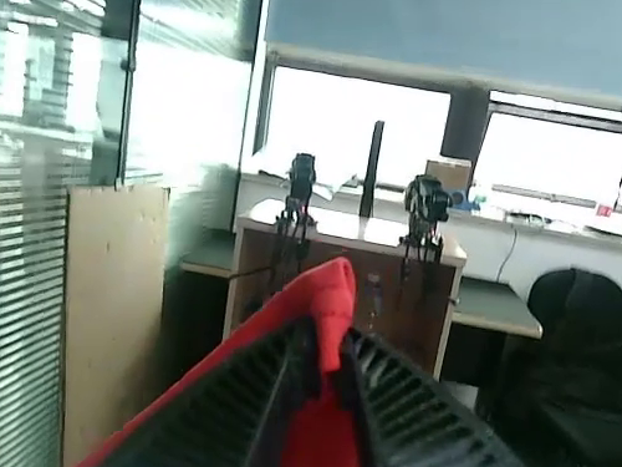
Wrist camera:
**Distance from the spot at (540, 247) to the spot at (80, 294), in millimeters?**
1624 millimeters

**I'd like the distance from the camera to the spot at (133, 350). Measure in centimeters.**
181.4 centimeters

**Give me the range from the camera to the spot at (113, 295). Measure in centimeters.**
166.1 centimeters

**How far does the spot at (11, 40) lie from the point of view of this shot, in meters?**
1.149 meters

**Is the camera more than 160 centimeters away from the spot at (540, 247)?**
yep

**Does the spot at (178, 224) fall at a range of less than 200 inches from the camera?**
yep

